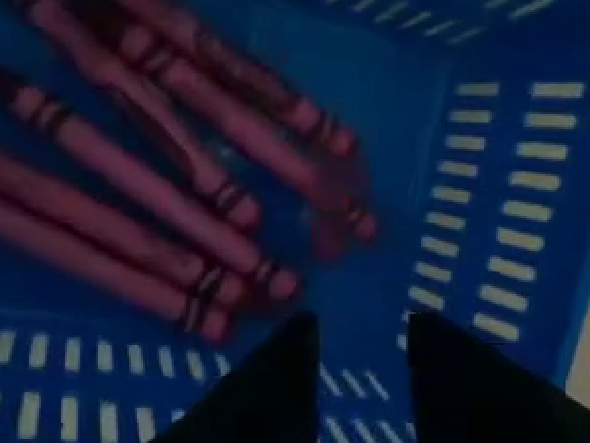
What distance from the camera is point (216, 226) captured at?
0.16 meters

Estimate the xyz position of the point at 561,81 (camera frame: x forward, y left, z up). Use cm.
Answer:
(14.4, -6.1, 3.2)

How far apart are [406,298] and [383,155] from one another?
0.135ft

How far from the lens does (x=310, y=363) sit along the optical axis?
0.281 ft

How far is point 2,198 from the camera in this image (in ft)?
0.46

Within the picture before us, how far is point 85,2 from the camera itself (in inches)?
5.48

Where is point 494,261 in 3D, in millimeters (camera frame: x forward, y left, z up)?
(154, -49, -10)

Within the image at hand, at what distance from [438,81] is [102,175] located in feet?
0.30

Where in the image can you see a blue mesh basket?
[545,169]

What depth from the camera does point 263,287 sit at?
0.537 ft

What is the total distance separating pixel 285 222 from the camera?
167 millimetres

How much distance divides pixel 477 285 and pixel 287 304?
4.9 cm

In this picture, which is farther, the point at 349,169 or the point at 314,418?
the point at 349,169

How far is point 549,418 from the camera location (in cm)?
6.7

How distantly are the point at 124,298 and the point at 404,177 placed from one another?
81 millimetres

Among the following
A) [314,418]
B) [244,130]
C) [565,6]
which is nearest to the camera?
[314,418]

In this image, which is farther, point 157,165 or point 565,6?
point 157,165

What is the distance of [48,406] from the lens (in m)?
0.12
